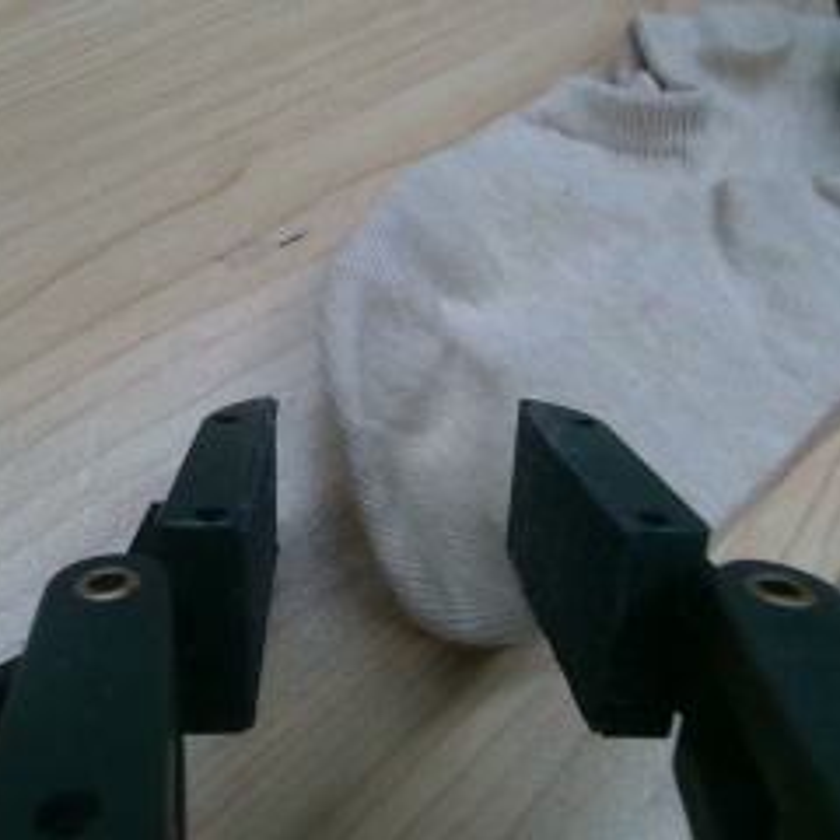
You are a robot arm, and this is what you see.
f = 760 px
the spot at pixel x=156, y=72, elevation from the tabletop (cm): 0.0
